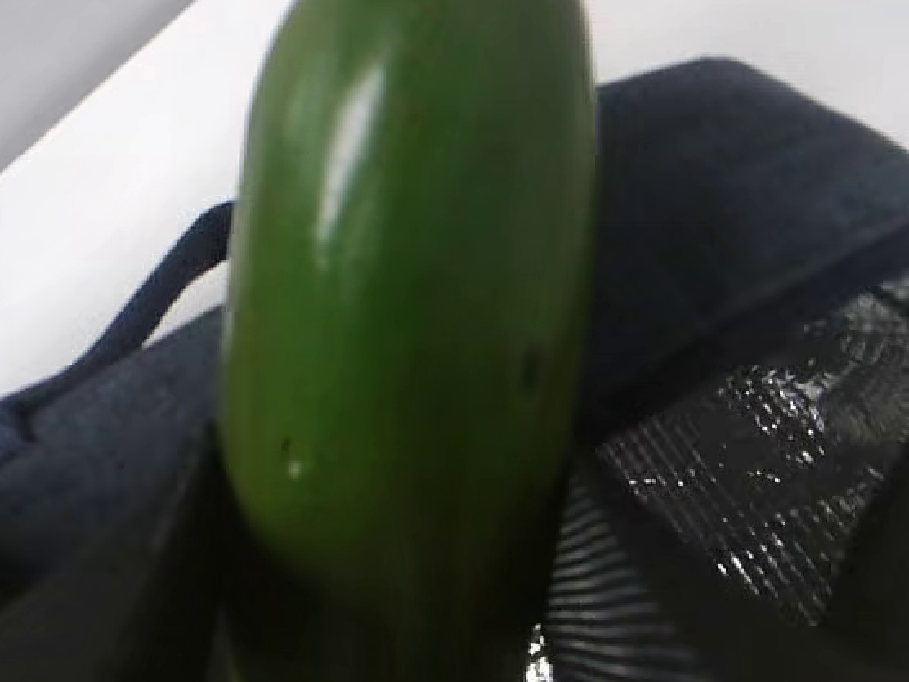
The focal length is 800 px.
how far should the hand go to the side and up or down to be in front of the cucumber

Right: 0.3 centimetres; up: 4.5 centimetres.

